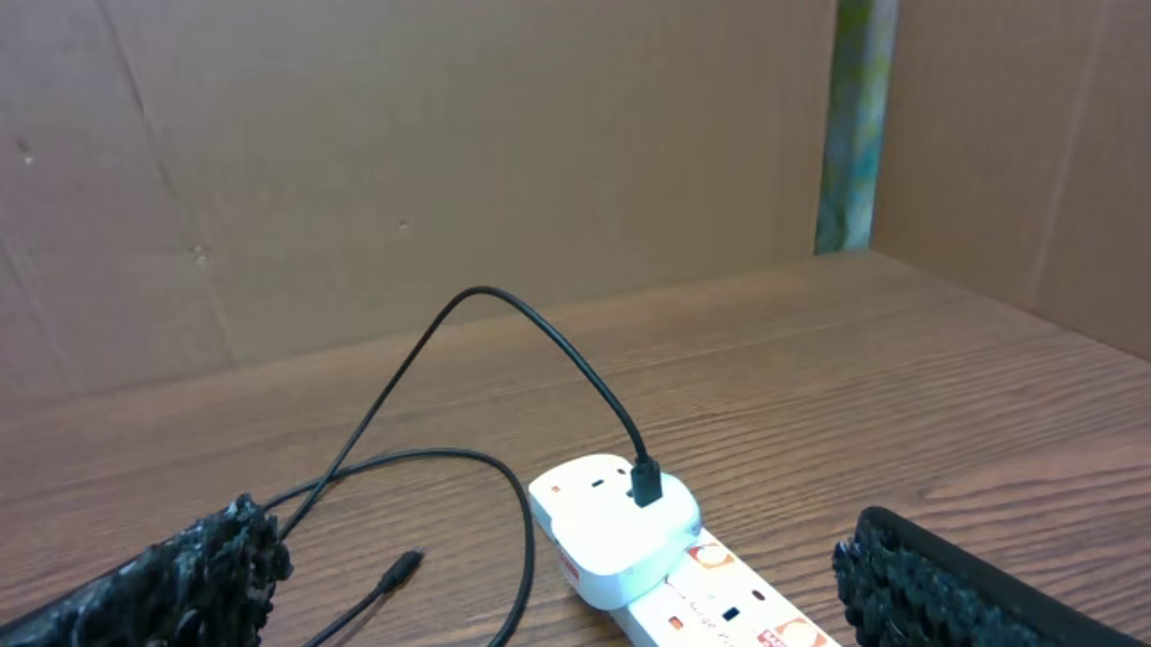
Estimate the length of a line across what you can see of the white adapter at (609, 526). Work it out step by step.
True size ≈ 6.8 cm
Endpoints: (559, 552), (685, 487)
Size in pixels = √((685 − 559)² + (552 − 487)²) = 142 px
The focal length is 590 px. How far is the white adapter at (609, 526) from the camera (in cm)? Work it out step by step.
Depth = focal length × true size / size in pixels = 590 × 6.8 / 142 = 28.3 cm
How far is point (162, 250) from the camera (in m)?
0.540
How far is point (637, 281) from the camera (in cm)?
66.7
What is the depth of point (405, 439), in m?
0.443
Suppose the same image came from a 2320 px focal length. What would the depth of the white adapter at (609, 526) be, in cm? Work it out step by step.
Depth = focal length × true size / size in pixels = 2320 × 6.8 / 142 = 111.1 cm
